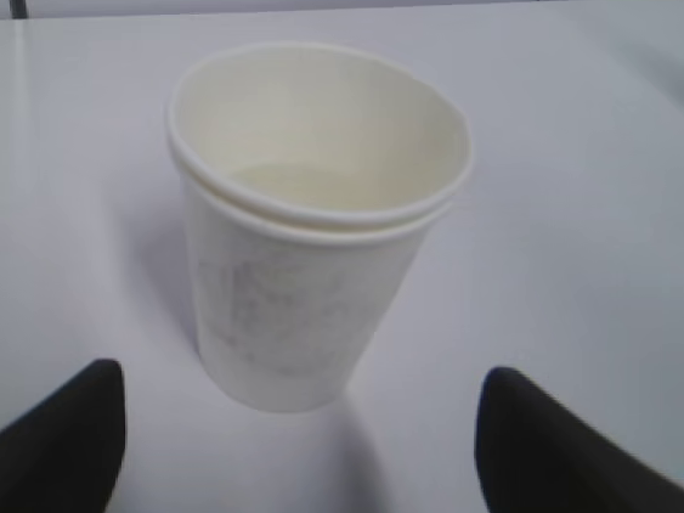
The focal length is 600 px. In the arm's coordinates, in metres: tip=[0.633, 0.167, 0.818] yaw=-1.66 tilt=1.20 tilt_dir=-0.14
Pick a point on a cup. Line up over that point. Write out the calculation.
Cup: pixel (315, 223)
Where the gripper would land: (282, 494)
Offset right in the image ≈ -0.003 m
Offset up in the image ≈ 0.019 m
Image right, in the arm's axes = (cos(yaw), sin(yaw)) = (cos(-1.66), sin(-1.66)) = (-0.089, -0.996)
Image up, in the arm's axes = (-sin(yaw), cos(yaw)) = (0.996, -0.089)
Move = offset right × image right + offset up × image up = -0.003 × (-0.089, -0.996) + 0.019 × (0.996, -0.089) = (0.019, 0.001) m
Goal = tip + move = (0.633, 0.167) + (0.019, 0.001) = (0.652, 0.168) m
Length of the move = √(0.019² + 0.001²) = 0.019 m
Lined up before moving (within 0.02 m)? 0.019 < 0.02, so yes
